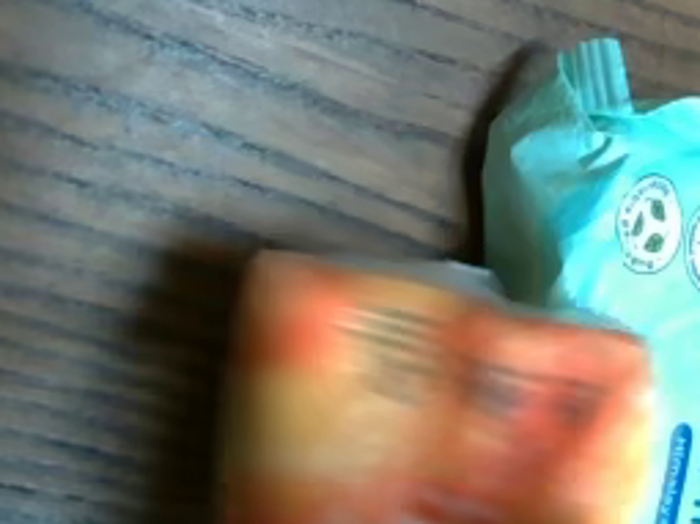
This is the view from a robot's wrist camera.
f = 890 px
I want to know how far the orange packet at (429, 508) is from the camera. [metres] Just the number.
0.098
Give me the range from the camera to the spot at pixel (385, 396). [metres] Just the number.
0.100
What's the depth of the spot at pixel (495, 473) in this frame? [metres] Just the number.
0.099
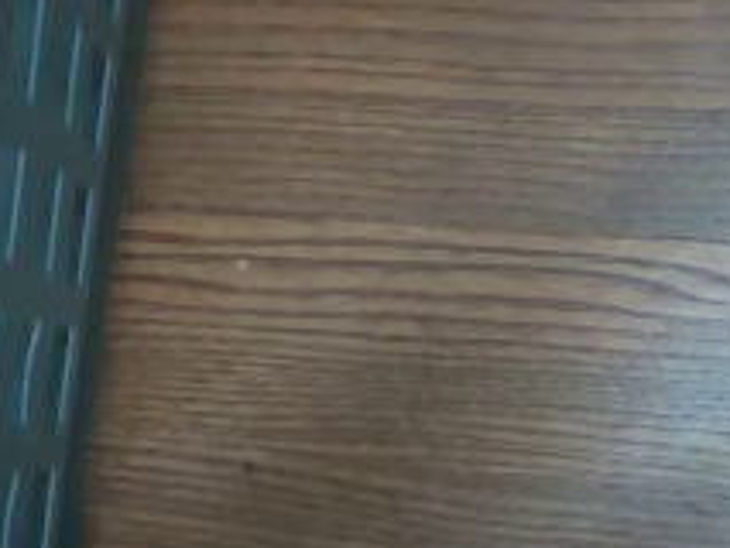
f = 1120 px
I want to know how far the spot at pixel (169, 433) is from the camera. [metres] Just the number.
0.347
Give me the range from the camera to the spot at pixel (262, 477). [metres] Just the number.
0.339
What's the depth of the spot at pixel (310, 186) in this frame? [metres] Just the number.
0.347
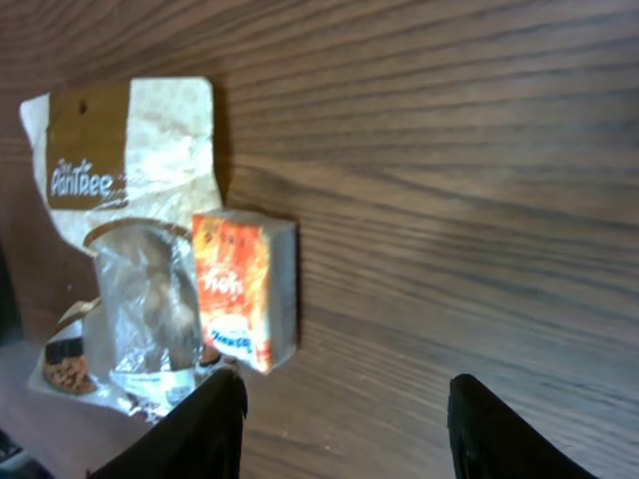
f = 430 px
I want to know how far the orange box at (246, 292) is from the camera. [metres] Just the number.
0.206
Give me the range from the camera to the spot at pixel (120, 306). [metres] Just the number.
0.248
What's the depth of the spot at pixel (431, 81) in this frame? [metres] Just the number.
0.157
